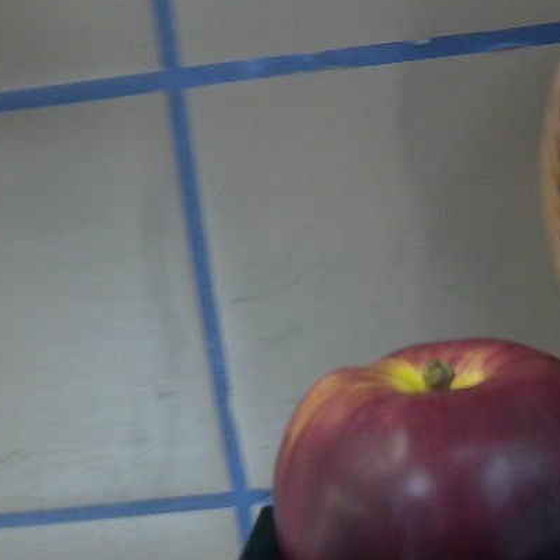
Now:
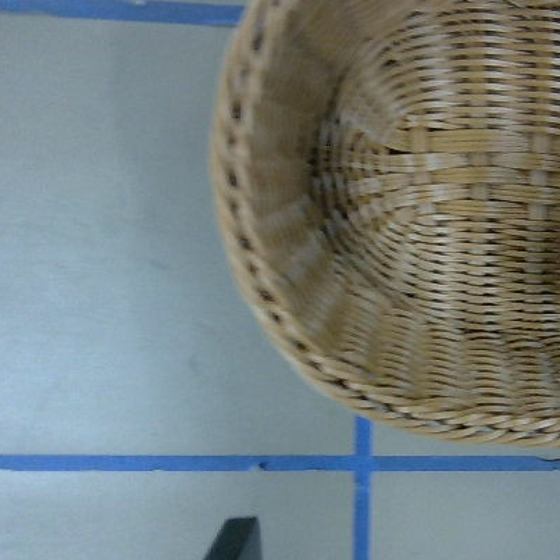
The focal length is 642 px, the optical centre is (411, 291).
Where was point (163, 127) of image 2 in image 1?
[451, 152]
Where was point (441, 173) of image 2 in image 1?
out of view
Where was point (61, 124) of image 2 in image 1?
[359, 163]
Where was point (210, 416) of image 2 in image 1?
hidden
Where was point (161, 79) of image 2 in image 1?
[448, 108]
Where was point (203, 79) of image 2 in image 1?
[487, 102]
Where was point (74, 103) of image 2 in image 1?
[370, 142]
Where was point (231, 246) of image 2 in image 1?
out of view
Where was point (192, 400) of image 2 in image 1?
hidden
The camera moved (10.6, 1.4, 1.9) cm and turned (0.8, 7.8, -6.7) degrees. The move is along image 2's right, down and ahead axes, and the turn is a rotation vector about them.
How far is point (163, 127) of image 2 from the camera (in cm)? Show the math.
Match in image 1: (451, 152)
Lens distortion: small
With the camera's turn undone = (451, 152) rotated by (-0.8, -7.8, 6.7) degrees = (379, 162)
Shift in x = 379 - 163 = 216 px
Pixels from centre = 379 - 411 = -32 px
Depth = (focal length · move right - pixels from centre · move ahead) / shift = (642 · 10.6 - (-32) · 1.9) / 216 = (6805.2 - (-60.8)) / 216 = 6866 / 216 = 31.8 cm
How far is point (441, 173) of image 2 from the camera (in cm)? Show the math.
Match in image 1: out of view, so can't triangulate
Depth ≈ 33.2 cm
